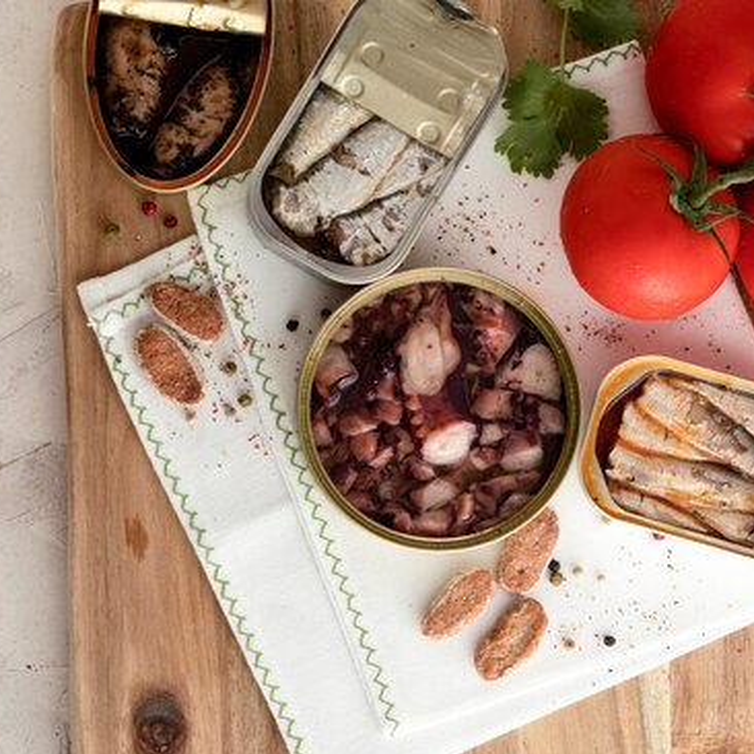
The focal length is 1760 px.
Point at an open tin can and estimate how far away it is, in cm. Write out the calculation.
Position in the image: (437, 406)
Edge pixels: (307, 359), (571, 458)
Size in the image = sqrt((571 - 307)^2 + (458 - 359)^2) = 282 px
Real size ≈ 10.6 cm
Distance from the camera = focal length * real size / size in the image = 1760 * 10.6 / 282 = 66.2 cm
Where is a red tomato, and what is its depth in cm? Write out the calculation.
Position in the image: (641, 231)
Edge pixels: (598, 149), (682, 312)
Size in the image = sqrt((682 - 598)^2 + (312 - 149)^2) = 183 px
Real size ≈ 6.6 cm
Distance from the camera = focal length * real size / size in the image = 1760 * 6.6 / 183 = 63.5 cm
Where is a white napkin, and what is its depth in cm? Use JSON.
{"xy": [235, 516], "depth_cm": 68.4}
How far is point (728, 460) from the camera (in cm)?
66.3
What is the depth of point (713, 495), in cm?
66.2
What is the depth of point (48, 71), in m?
0.697
